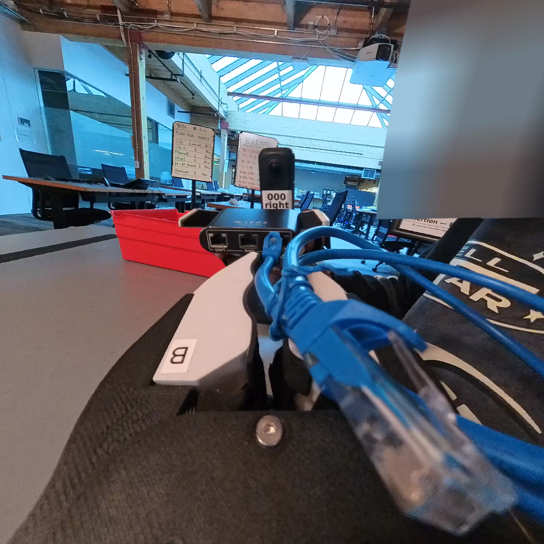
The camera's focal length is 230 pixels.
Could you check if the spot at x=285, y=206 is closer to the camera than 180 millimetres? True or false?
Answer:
false
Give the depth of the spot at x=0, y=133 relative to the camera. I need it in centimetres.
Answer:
365.4 centimetres
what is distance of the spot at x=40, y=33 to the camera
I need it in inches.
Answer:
146.9 inches
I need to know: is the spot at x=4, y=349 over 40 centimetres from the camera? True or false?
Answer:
false
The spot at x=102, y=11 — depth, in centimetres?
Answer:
352.2 centimetres
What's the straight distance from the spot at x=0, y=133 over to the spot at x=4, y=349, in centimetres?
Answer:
579.9 centimetres
